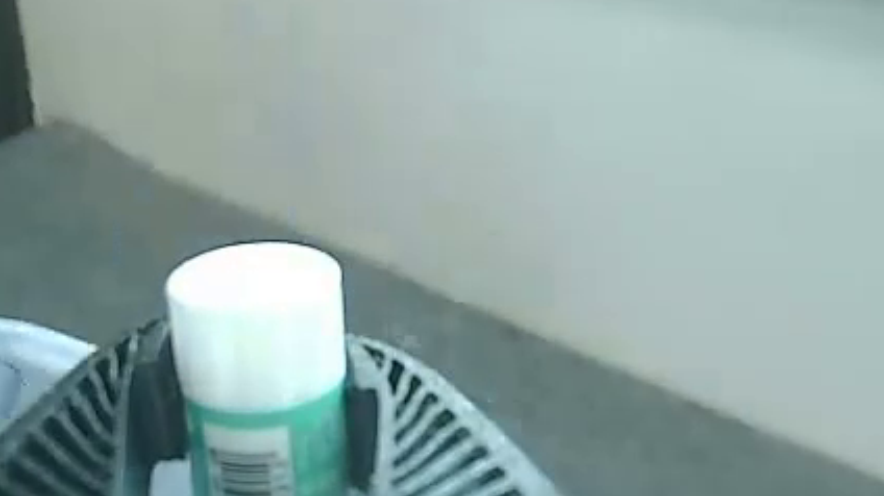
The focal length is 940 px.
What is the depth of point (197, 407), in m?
0.11
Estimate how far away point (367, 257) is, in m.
0.62
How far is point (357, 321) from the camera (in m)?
0.57
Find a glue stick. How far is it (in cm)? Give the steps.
Location: (253, 309)
Edge pixels: (191, 462), (345, 453)
Apparent size = √((345 - 191)² + (462 - 453)²) = 154 px
True size ≈ 1.9 cm
Depth = focal length · true size / apparent size = 940 · 1.9 / 154 = 11.6 cm
